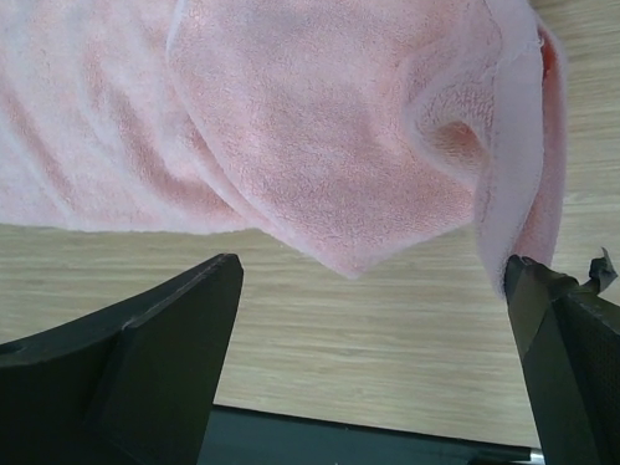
approach-axis distance from the jaw tips to the towel seen at (343, 90): 0.14 metres
the towel seen at (343, 90) horizontal side vs hand: left
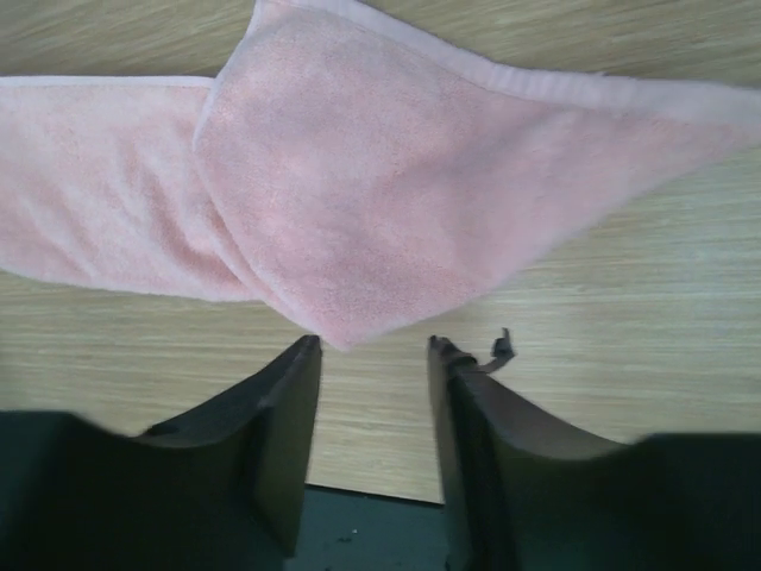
approach-axis distance from the jaw tips to the towel seen at (365, 173): 0.18 metres
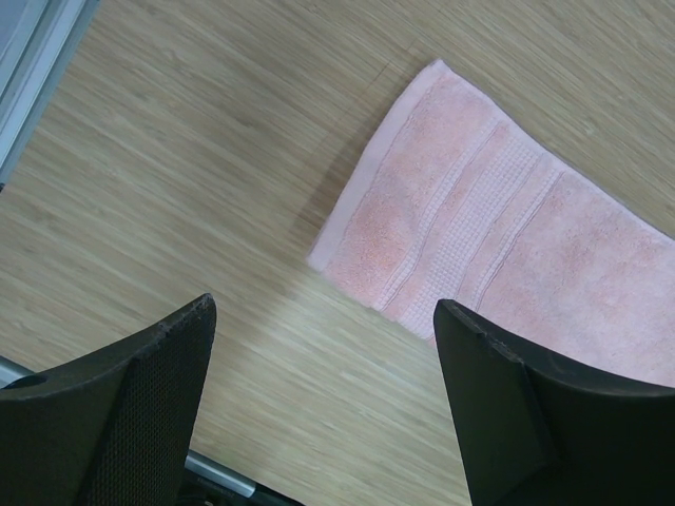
approach-axis distance from the jaw tips to the towel seen at (456, 208): 0.14 metres
